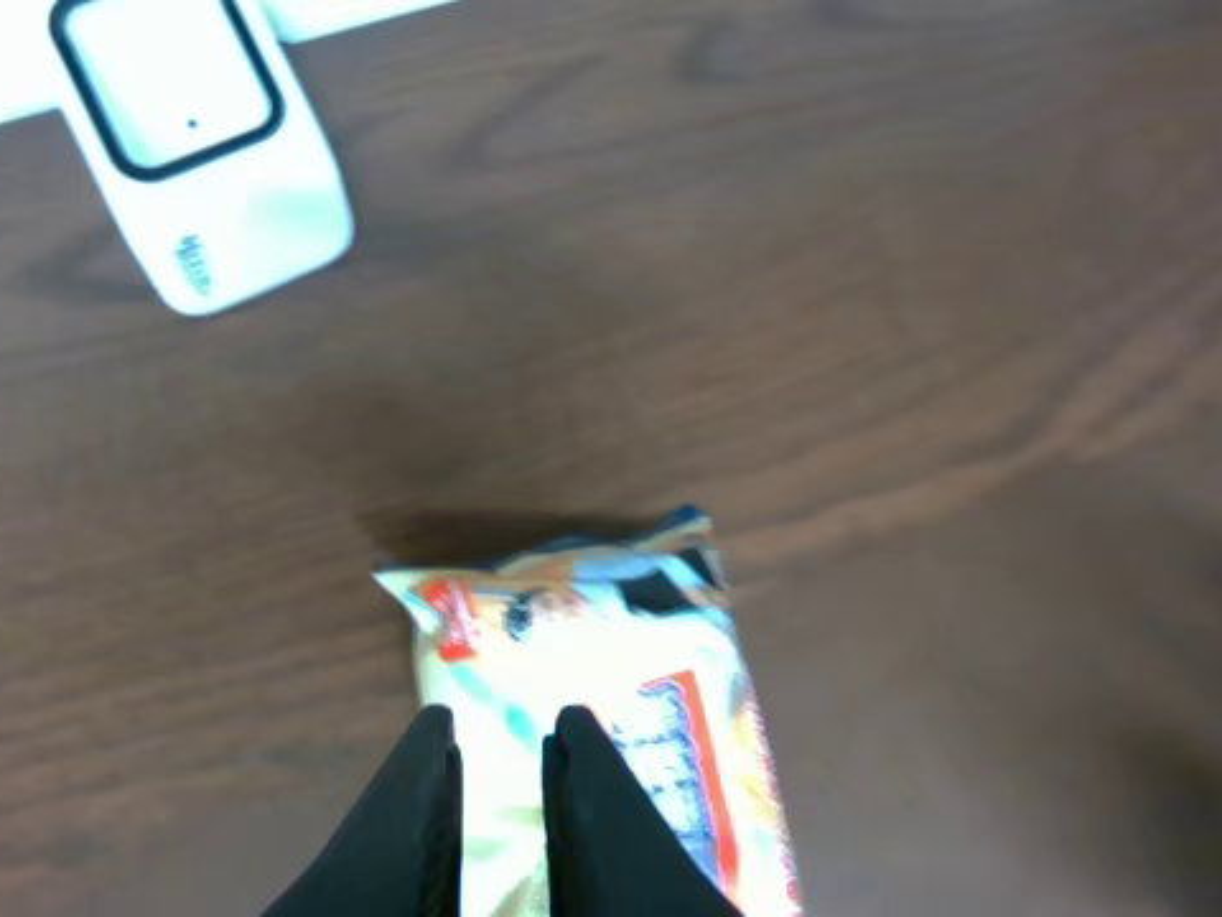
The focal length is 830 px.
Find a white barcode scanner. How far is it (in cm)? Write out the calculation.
Location: (199, 138)
Opposite edges: (98, 179), (296, 80)
Apparent size = sqrt((296 - 98)**2 + (179 - 80)**2) = 221 px
Actual size ~ 8.8 cm
Distance = focal length * actual size / apparent size = 830 * 8.8 / 221 = 33.0 cm
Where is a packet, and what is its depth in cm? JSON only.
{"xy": [589, 625], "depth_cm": 27.2}
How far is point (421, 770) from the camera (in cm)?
7.8
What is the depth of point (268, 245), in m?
0.35
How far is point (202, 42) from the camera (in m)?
0.33
